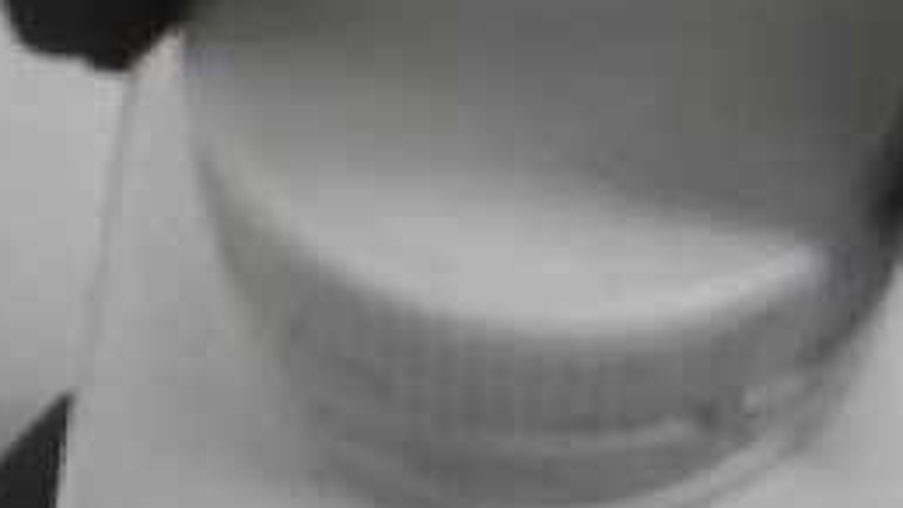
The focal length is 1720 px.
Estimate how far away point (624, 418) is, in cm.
7.8
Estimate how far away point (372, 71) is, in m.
0.081
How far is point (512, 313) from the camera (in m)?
0.073
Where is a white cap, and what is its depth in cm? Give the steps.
Pixel: (565, 43)
Opposite edges: (188, 52), (895, 210)
Size in the image = √((895 − 188)² + (210 − 52)²) = 724 px
True size ≈ 3.4 cm
Depth = focal length × true size / size in the image = 1720 × 3.4 / 724 = 8.1 cm
